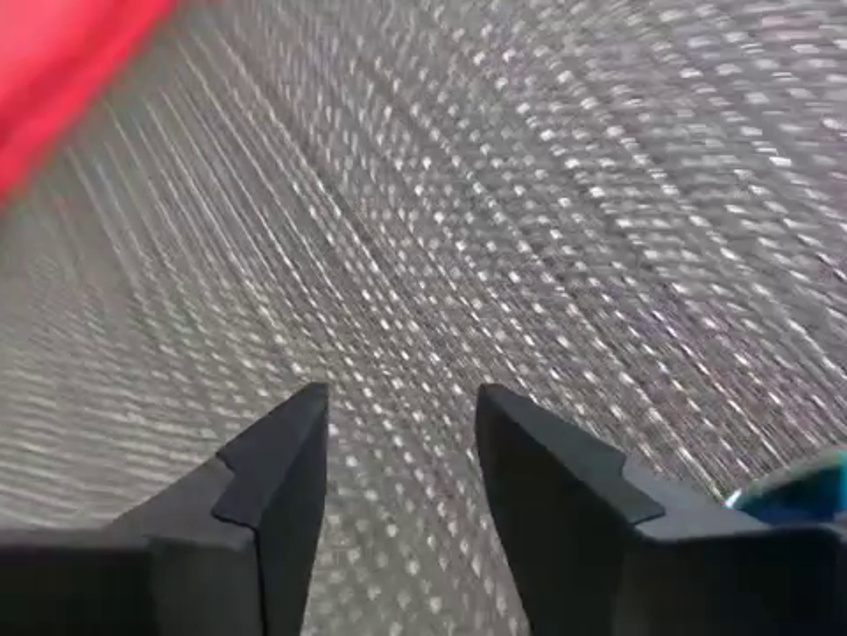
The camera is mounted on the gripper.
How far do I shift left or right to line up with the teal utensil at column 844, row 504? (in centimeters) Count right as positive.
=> 9.2
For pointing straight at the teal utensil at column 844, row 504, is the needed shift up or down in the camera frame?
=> down
